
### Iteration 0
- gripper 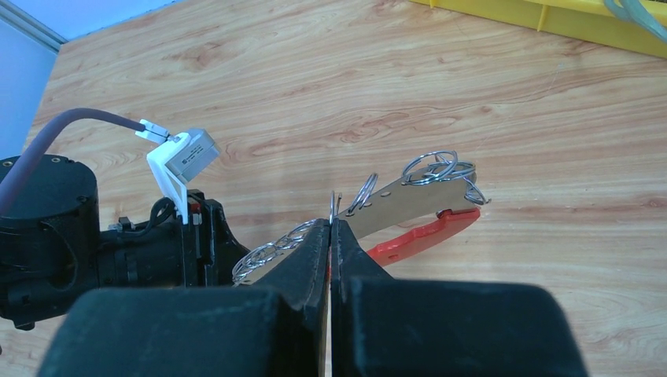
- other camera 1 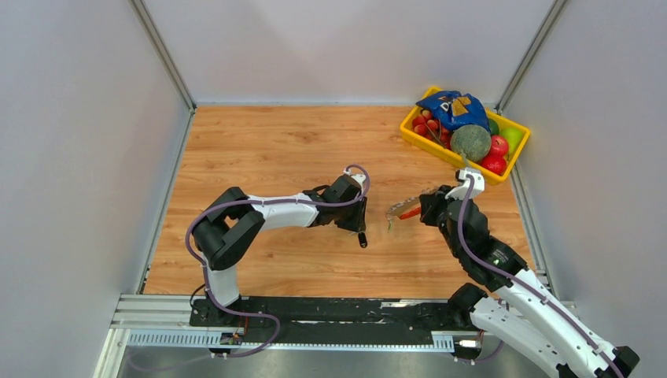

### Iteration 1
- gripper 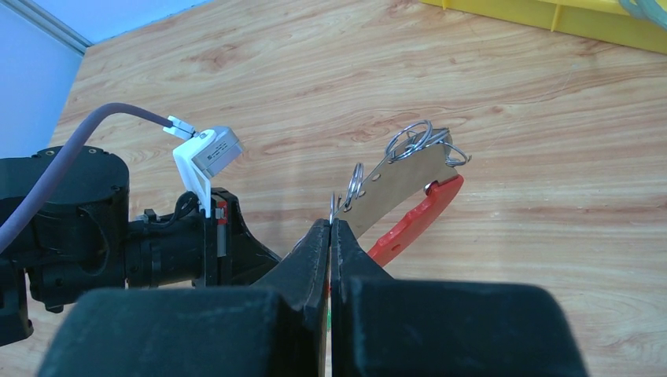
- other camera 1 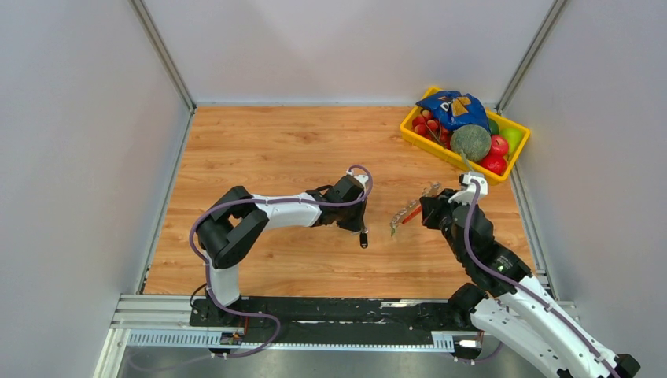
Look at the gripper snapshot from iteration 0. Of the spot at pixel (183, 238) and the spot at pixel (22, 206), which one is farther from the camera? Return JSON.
{"estimate": "spot at pixel (183, 238)"}

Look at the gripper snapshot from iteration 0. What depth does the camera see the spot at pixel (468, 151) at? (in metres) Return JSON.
{"estimate_m": 0.345}

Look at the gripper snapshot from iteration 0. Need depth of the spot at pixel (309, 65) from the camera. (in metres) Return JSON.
{"estimate_m": 0.464}

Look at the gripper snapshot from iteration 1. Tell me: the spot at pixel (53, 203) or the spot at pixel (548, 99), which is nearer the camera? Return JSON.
{"estimate": "spot at pixel (53, 203)"}

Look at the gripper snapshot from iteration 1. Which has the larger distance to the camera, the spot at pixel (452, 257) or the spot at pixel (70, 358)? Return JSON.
{"estimate": "spot at pixel (452, 257)"}

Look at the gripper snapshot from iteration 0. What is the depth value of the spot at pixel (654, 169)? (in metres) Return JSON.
{"estimate_m": 0.283}

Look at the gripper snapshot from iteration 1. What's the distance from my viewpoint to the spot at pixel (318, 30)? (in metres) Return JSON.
{"estimate_m": 0.499}

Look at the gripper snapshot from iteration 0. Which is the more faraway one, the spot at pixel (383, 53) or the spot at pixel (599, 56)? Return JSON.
{"estimate": "spot at pixel (383, 53)"}

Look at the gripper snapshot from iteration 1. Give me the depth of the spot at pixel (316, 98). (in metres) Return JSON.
{"estimate_m": 0.455}

